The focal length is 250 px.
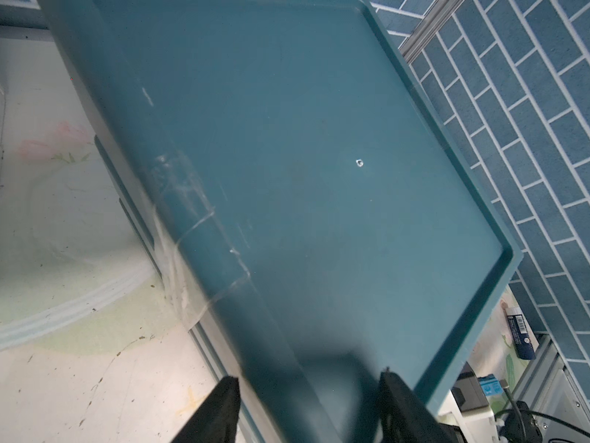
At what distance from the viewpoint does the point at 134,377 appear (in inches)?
9.31

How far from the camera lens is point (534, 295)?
559mm

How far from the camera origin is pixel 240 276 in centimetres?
7.8

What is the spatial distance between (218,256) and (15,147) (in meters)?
0.320

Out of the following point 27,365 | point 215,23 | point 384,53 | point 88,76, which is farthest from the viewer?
point 27,365

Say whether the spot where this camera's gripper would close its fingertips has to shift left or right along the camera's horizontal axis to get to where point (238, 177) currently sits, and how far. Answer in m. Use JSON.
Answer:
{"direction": "left", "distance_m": 0.028}

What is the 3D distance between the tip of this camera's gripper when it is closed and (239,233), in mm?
57

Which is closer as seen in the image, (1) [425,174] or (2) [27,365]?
(1) [425,174]

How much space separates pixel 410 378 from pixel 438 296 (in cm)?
4.4

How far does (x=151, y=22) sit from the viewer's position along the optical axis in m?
0.107

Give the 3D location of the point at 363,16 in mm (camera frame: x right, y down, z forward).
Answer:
(50, -139, 186)

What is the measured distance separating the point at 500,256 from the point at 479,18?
601 millimetres

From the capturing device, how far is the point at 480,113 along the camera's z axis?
558 millimetres

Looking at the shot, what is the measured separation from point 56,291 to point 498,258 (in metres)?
0.366

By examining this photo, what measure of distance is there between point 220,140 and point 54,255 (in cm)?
25.0

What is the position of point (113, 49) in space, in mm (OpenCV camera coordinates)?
(-61, -54, 90)

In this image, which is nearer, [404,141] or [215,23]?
[215,23]

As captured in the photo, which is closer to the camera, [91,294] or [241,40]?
[241,40]

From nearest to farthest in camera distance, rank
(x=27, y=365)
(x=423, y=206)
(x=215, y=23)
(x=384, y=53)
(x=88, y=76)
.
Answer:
1. (x=88, y=76)
2. (x=215, y=23)
3. (x=423, y=206)
4. (x=384, y=53)
5. (x=27, y=365)

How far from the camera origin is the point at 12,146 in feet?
0.863

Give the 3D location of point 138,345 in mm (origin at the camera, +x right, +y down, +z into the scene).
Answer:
(-151, 114, 246)

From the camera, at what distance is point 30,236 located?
0.800ft

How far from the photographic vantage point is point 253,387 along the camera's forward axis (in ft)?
0.242

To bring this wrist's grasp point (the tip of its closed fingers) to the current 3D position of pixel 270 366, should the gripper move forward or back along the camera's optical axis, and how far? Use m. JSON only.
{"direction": "back", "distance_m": 0.019}

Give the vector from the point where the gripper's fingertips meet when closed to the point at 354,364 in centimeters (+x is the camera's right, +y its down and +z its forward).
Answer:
(1.8, -0.2, 0.2)

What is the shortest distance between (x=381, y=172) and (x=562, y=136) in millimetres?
579

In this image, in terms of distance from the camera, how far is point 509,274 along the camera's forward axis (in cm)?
15.2
